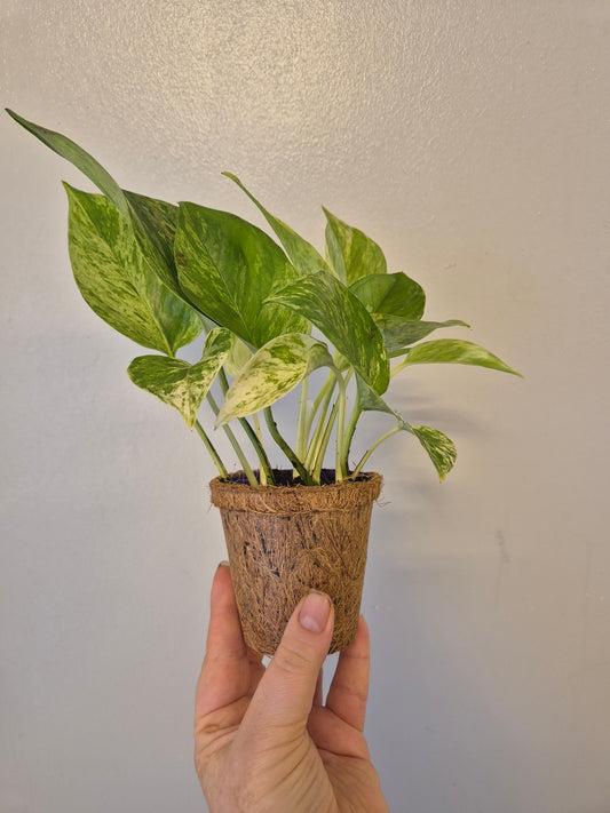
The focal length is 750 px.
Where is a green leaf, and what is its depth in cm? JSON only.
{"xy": [137, 217], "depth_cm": 32.2}
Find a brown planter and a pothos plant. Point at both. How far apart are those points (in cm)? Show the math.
Brown planter: at (296, 550), depth ≈ 35.7 cm
Pothos plant: at (254, 320), depth ≈ 34.7 cm
Offset in the image plane ≈ 11.1 cm
Depth offset = 35.7 − 34.7 = 1.0 cm
Straight-line distance = √(offset in the image plane² + depth offset²) = √(11.1² + 1.0²) = 11.1 cm
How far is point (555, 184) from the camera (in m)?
0.52
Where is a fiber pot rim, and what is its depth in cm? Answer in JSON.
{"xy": [294, 496], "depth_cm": 34.8}
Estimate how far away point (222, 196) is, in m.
0.51
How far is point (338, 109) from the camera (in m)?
0.51
